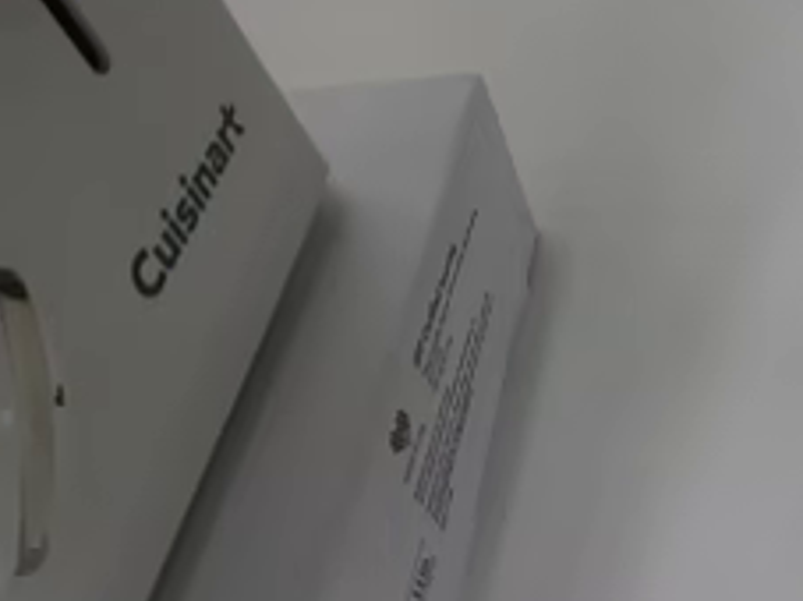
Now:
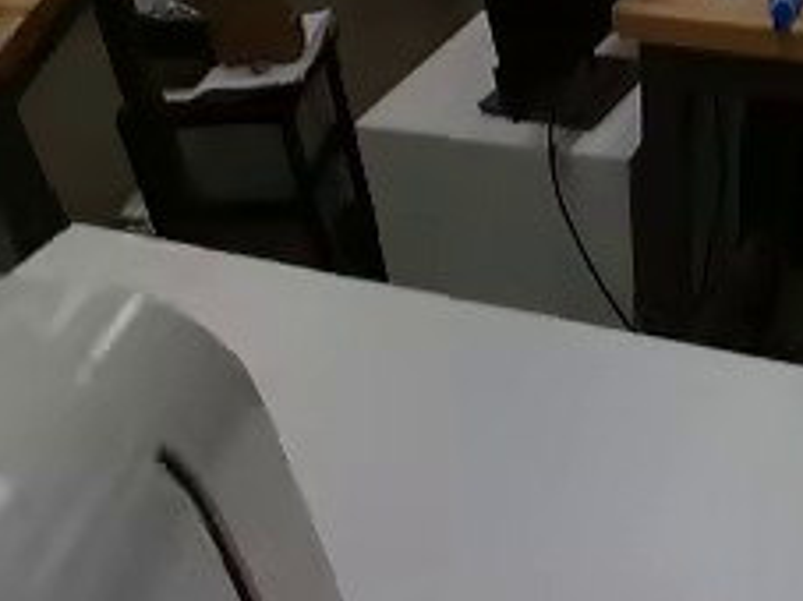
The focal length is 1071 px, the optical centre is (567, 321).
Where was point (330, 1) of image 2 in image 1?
out of view
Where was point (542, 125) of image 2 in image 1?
out of view
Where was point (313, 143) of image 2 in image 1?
out of view
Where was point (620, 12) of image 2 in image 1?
out of view
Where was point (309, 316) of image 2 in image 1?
out of view
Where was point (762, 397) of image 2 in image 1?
out of view
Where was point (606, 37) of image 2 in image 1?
out of view
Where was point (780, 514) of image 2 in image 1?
out of view
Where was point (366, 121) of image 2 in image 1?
out of view
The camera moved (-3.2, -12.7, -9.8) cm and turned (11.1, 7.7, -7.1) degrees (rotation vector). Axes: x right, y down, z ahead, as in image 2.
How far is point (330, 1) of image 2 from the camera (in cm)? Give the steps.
Same point in image 1: out of view, so can't triangulate
Depth by eye: about 332.1 cm
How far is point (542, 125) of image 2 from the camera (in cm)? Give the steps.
Same point in image 1: out of view, so can't triangulate
Depth by eye: about 136.1 cm
